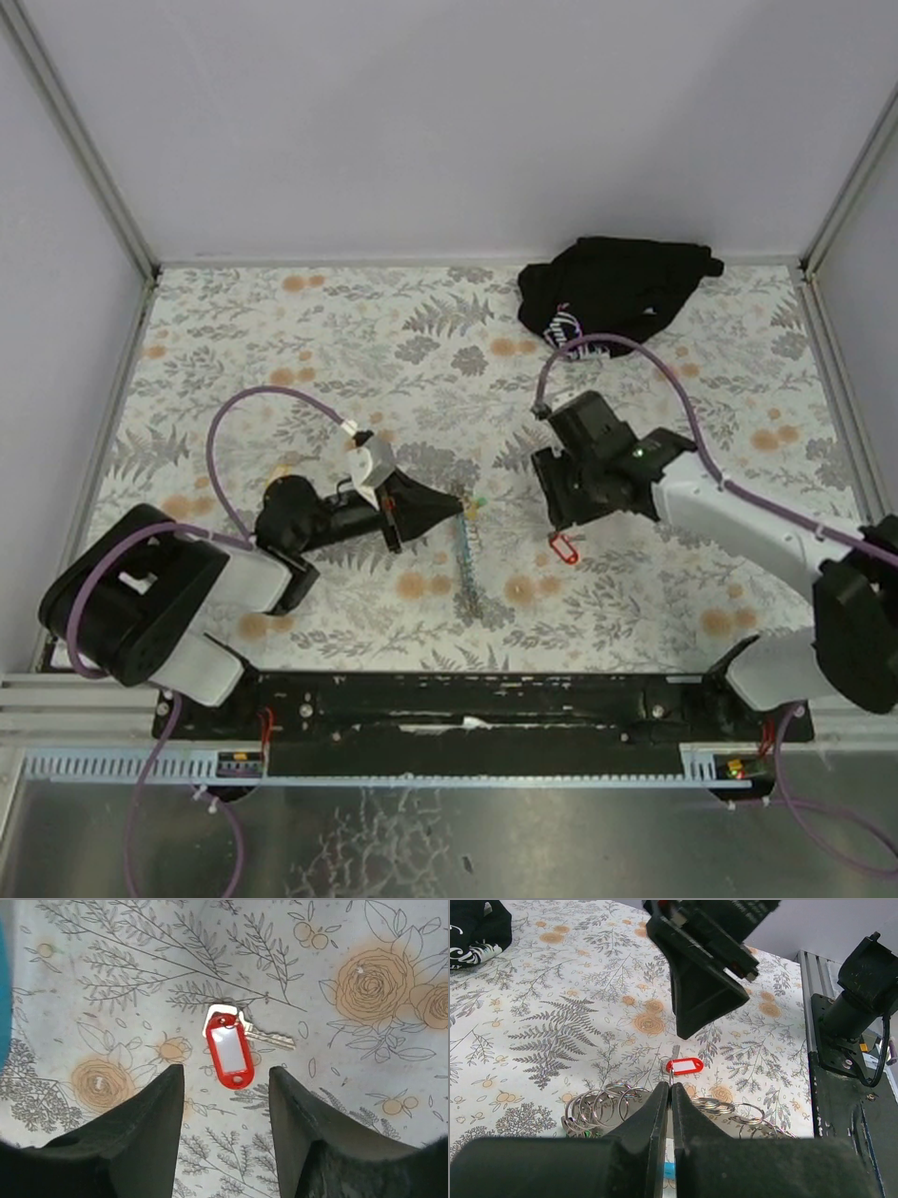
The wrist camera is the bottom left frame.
jaw tip to the red tag at pixel (229, 1050) distance (cm): 6.6
